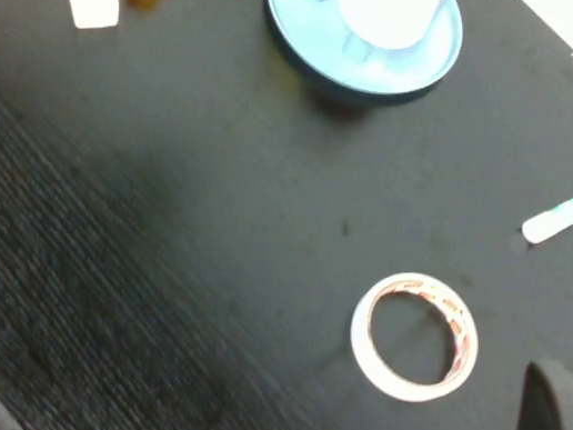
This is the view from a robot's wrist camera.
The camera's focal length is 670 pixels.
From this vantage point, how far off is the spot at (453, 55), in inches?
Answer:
25in or so.
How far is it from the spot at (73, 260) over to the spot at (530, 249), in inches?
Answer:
Close to 15in.
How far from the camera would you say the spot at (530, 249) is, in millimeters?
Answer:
Somewhere near 576mm.
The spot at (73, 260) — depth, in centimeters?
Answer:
The spot at (73, 260) sits about 47cm away.
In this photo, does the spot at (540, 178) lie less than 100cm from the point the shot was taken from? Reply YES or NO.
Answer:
YES
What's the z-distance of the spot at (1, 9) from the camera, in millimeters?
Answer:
Somewhere near 535mm.
